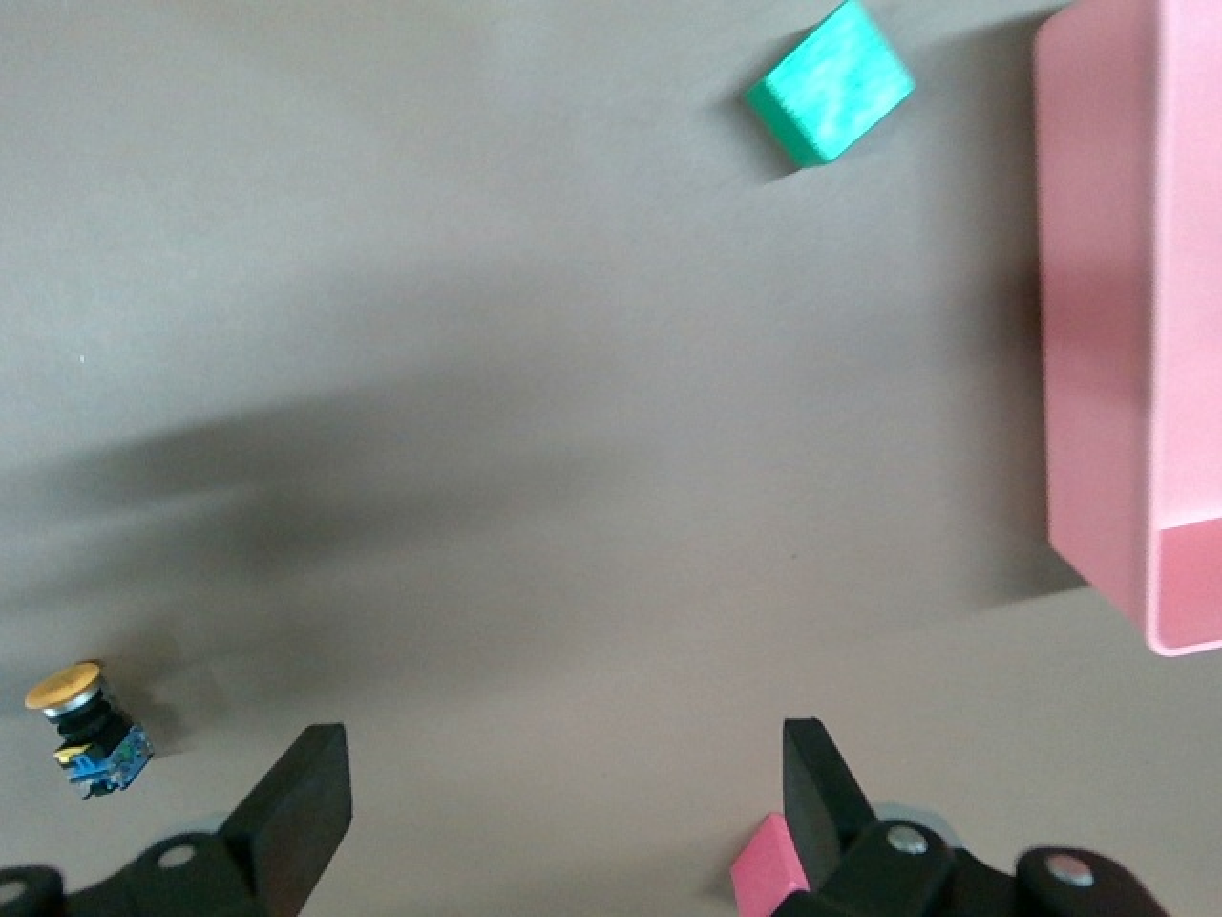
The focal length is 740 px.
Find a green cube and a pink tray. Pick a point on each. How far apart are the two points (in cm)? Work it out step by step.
Green cube: at (842, 81), depth ≈ 32.6 cm
Pink tray: at (1127, 67), depth ≈ 30.2 cm
Gap in the image plane ≈ 11.0 cm
Depth gap = 32.6 - 30.2 = 2.4 cm
Straight-line distance = sqrt(gap in the image plane^2 + depth gap^2) = sqrt(11.0^2 + 2.4^2) = 11.3 cm
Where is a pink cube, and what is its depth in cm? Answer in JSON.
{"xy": [766, 874], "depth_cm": 49.5}
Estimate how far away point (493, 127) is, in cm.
37.0
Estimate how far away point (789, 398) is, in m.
0.423
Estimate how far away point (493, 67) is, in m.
0.361
